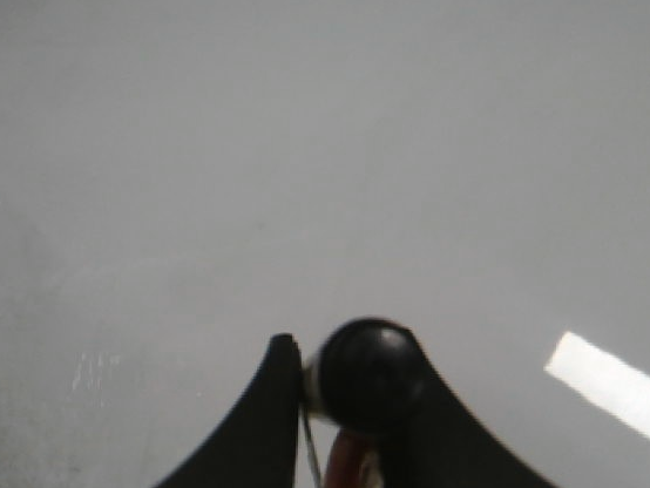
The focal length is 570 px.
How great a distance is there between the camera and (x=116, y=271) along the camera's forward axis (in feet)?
1.101

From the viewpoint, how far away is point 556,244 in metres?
0.270

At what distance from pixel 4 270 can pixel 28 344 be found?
63mm

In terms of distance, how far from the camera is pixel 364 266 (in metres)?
0.293

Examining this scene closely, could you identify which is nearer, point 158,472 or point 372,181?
point 158,472

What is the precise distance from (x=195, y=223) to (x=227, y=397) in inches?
4.29

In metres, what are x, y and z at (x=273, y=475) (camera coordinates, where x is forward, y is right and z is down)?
(0.070, -0.006, 0.027)

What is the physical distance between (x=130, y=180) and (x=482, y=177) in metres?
0.221

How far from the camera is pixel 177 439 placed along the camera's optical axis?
274 millimetres

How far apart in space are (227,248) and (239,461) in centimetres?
25.6

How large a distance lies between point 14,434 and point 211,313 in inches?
4.40

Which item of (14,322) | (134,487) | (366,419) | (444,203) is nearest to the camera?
(366,419)

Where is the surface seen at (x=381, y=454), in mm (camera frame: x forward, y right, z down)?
(77, 7, 28)

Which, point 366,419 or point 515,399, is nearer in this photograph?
point 366,419

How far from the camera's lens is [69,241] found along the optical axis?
1.175 feet

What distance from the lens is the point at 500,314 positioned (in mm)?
261

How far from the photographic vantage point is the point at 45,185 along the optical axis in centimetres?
39.1

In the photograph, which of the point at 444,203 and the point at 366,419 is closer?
the point at 366,419

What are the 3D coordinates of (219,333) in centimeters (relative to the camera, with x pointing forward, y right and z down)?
(29.7, -5.4, 4.6)

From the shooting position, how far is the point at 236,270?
0.315 meters

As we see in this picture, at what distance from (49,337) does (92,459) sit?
0.258ft

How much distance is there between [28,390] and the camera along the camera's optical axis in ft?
1.007

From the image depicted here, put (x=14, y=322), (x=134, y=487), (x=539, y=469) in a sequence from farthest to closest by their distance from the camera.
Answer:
(x=14, y=322)
(x=134, y=487)
(x=539, y=469)
